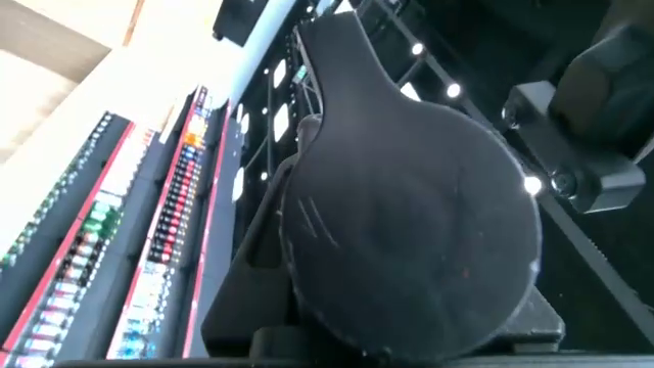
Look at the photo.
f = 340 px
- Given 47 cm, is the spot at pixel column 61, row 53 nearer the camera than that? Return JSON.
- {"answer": false}
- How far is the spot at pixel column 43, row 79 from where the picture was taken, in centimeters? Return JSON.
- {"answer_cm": 83.0}
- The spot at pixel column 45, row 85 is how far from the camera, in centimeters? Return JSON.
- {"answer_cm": 81.9}
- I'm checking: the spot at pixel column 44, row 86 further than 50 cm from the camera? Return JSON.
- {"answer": true}
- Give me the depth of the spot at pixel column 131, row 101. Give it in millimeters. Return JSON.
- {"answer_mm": 979}
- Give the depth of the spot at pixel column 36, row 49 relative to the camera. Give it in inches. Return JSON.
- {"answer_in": 32.3}
